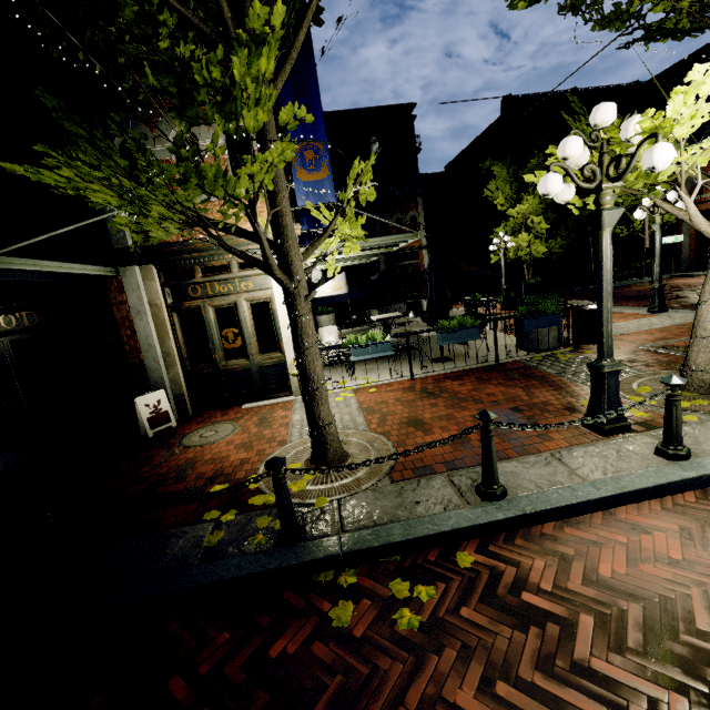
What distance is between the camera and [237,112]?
2.42 metres

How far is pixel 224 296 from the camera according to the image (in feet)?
24.1

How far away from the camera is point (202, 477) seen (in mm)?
4836

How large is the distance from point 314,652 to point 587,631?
179 cm

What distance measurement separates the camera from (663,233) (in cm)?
2358

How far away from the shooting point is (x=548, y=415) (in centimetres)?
512

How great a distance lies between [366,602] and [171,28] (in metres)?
6.73

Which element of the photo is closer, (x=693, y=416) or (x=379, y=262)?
(x=693, y=416)

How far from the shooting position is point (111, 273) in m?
6.69

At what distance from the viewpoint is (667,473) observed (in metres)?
3.45

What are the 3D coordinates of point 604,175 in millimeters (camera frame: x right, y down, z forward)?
(2719, -1956, 3875)

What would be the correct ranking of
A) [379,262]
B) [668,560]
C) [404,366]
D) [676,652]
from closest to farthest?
[676,652] → [668,560] → [404,366] → [379,262]

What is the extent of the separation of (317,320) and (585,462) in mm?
14918

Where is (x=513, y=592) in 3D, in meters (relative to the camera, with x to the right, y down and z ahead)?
(1.17, 1.76, 2.62)

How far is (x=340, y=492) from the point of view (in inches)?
156

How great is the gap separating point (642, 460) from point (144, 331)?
26.3ft

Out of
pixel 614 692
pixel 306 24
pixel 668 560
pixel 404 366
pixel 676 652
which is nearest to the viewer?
pixel 614 692

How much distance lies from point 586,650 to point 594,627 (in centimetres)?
19

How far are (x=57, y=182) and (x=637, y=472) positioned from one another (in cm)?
559

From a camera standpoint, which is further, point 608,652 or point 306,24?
point 306,24

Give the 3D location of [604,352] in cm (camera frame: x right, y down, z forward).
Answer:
(297, -3, 424)

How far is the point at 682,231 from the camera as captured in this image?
22.0 m
